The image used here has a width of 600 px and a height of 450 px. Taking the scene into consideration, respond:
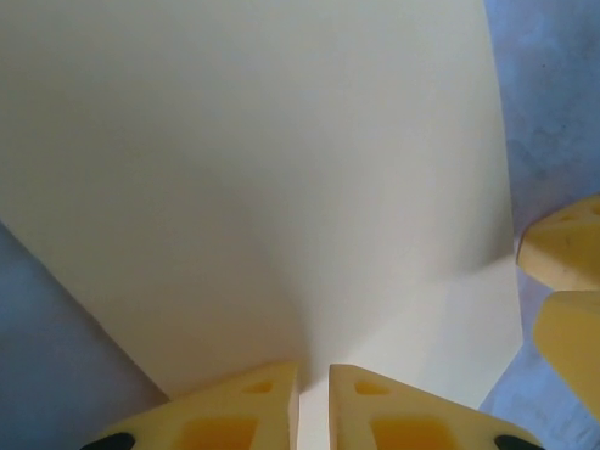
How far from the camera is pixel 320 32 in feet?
0.263

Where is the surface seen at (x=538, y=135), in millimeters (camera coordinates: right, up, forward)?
(71, 27, 140)

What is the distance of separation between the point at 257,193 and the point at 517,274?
0.114 m

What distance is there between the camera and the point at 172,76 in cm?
6.7

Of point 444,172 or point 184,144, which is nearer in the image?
point 184,144

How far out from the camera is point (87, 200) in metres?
0.065

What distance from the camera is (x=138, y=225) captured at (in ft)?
0.232

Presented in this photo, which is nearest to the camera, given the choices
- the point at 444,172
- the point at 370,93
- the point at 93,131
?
the point at 93,131

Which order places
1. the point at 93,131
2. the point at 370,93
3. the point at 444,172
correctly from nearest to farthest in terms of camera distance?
1. the point at 93,131
2. the point at 370,93
3. the point at 444,172

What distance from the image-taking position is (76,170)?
0.208ft

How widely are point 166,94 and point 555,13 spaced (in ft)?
0.373

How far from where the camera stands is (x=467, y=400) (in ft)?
0.536

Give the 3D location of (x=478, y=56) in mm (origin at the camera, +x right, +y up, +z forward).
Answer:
(42, 40, 110)

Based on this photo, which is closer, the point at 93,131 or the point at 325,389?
the point at 93,131

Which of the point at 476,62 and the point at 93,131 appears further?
the point at 476,62

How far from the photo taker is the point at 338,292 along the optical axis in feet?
0.340

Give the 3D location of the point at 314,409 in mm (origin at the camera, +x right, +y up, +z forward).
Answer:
(3, -42, 110)

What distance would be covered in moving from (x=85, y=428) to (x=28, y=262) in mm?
30

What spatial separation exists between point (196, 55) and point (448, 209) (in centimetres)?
7.7

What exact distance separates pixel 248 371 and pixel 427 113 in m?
0.066

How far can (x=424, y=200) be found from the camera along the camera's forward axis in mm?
113

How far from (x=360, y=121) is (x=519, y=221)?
0.083m

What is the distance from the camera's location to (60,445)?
0.075 meters
